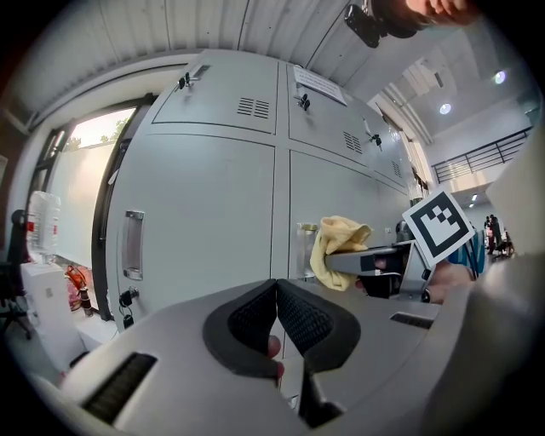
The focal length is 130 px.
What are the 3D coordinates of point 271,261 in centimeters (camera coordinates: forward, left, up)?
(19.9, 0.3, -7.1)

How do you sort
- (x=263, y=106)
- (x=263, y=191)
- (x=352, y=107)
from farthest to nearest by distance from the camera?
(x=352, y=107) > (x=263, y=106) > (x=263, y=191)

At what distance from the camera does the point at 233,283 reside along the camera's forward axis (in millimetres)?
177

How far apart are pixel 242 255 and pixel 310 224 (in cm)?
12.9

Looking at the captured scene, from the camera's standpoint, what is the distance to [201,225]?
17.6 cm

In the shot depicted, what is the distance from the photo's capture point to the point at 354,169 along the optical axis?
0.292 metres

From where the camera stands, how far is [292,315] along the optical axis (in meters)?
0.080

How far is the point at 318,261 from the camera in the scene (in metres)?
0.189

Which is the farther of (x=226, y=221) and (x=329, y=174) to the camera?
(x=329, y=174)

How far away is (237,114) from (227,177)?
14.9cm

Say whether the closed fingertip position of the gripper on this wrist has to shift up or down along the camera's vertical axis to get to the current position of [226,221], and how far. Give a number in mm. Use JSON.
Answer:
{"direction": "up", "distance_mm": 47}

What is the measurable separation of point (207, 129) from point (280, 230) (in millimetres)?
231

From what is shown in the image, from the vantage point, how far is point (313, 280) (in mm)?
215

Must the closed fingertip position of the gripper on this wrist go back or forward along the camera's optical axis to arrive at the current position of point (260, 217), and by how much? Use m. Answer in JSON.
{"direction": "forward", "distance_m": 0.094}

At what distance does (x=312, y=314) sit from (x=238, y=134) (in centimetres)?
27.6

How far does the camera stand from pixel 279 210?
21.5 cm

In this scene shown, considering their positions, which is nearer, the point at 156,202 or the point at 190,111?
the point at 156,202

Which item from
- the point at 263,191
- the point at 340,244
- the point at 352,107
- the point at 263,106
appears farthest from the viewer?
the point at 352,107

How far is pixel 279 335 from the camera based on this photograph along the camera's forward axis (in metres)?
0.184

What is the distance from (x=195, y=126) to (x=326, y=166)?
280 mm

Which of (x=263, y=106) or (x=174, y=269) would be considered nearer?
(x=174, y=269)

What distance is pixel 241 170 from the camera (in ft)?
0.672

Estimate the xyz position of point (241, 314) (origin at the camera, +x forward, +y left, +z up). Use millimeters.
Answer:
(61, 18, -55)

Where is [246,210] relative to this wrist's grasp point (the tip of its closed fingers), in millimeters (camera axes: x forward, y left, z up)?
(89, 50, 64)

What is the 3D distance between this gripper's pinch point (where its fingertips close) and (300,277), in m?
0.117

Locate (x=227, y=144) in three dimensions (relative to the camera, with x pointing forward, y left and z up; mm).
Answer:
(204, 81, 131)

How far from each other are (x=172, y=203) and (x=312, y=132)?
1.058 ft
